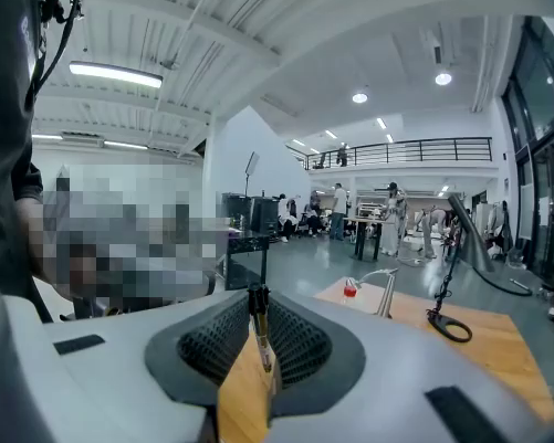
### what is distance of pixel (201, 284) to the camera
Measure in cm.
It's about 11.9 centimeters away.

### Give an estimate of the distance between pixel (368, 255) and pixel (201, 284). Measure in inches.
143.4 inches or so.

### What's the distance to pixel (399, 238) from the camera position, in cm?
It's about 323.5 centimeters away.

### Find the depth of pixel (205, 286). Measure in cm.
I'd say 12.1 centimeters.

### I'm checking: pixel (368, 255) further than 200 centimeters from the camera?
Yes.

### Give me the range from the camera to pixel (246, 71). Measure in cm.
It's roughly 165.1 centimeters from the lens.

